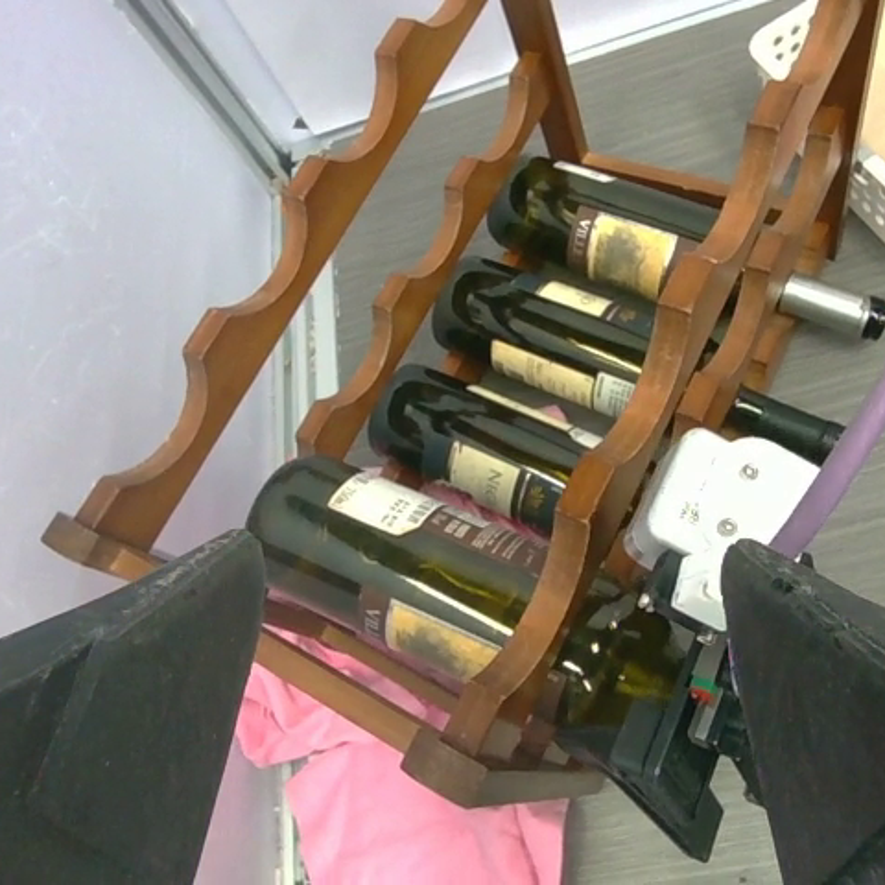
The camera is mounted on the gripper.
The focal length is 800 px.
[request] Select whichever is farther from the gripper's fingertips, the wine bottle at (386, 561) or the green labelled bottle at (461, 437).
A) the wine bottle B) the green labelled bottle
[reply] B
[request] If the wine rack at (489, 764) were slid to the green labelled bottle at (461, 437), which way would it move in the image, down or up?
A) down B) up
[reply] B
[request] For the wine rack at (489, 764) to reach the green labelled bottle at (461, 437), which depth direction relative to the camera is needed: farther or closer?
A) closer B) farther
[reply] B
